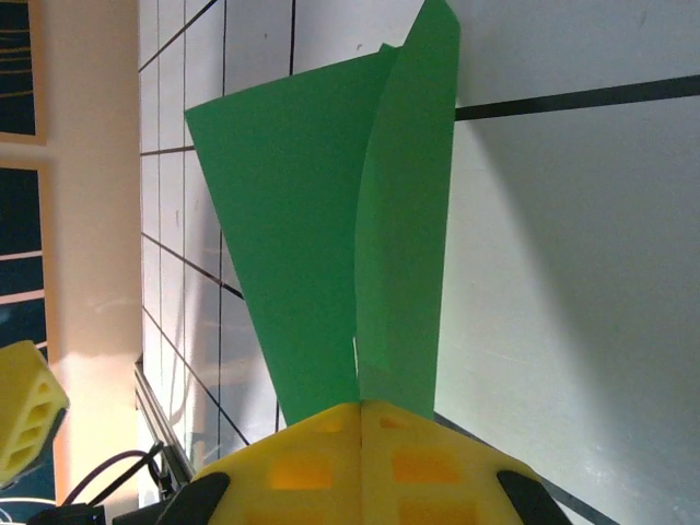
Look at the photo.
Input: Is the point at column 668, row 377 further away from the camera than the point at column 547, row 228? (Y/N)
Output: N
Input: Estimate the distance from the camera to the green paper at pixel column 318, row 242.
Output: 4.6 in, roughly.
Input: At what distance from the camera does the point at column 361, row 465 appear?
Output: Its depth is about 2.6 in.
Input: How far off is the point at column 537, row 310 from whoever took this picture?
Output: Somewhere near 4.5 in.
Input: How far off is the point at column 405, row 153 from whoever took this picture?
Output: I'd say 4.4 in.
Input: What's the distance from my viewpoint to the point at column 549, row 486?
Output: The depth is 4.5 in.
